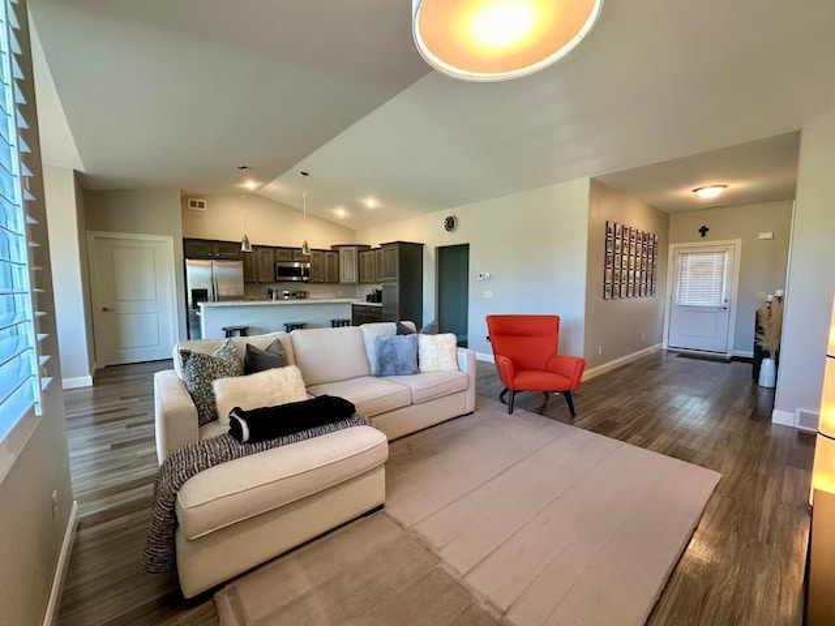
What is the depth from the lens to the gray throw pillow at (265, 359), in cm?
239.1
